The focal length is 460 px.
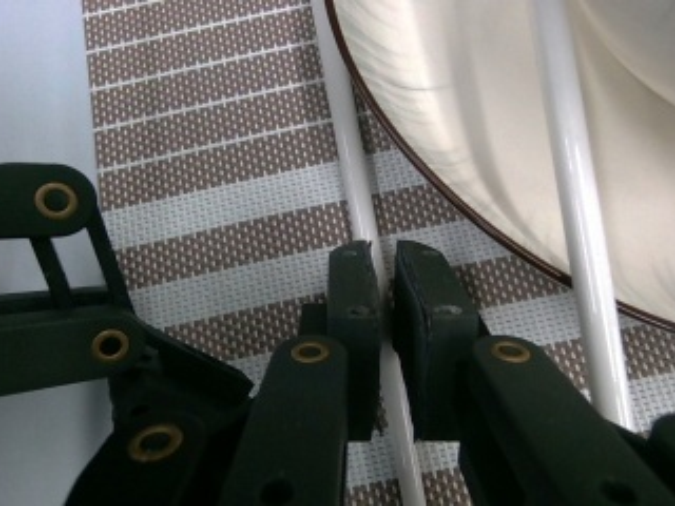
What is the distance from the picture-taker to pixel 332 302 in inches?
2.94

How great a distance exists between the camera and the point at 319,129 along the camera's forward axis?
0.406ft

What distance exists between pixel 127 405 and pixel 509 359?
55 mm

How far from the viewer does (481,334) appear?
7.1 centimetres

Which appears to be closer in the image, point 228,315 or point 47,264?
point 47,264

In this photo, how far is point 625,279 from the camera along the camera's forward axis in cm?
9.2

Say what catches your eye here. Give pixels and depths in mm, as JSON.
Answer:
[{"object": "plate", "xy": [490, 169], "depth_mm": 106}, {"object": "white chopstick", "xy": [355, 190], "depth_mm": 117}, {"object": "striped placemat", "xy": [205, 138], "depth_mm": 126}]

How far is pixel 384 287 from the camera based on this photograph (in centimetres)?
9.9

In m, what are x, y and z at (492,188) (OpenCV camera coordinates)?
(0.035, -0.014, 0.102)

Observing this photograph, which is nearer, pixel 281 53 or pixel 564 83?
pixel 564 83

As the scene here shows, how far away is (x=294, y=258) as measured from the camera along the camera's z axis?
11.6 cm

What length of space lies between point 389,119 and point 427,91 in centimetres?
3.0

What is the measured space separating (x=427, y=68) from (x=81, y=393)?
0.384 feet

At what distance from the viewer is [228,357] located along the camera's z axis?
0.368 feet

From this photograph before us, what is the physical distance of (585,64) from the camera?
11.3cm

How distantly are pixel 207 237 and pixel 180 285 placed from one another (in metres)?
0.01

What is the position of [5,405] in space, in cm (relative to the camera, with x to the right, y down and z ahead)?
(-8.2, 3.8, 11.4)

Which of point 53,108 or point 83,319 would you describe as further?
point 53,108
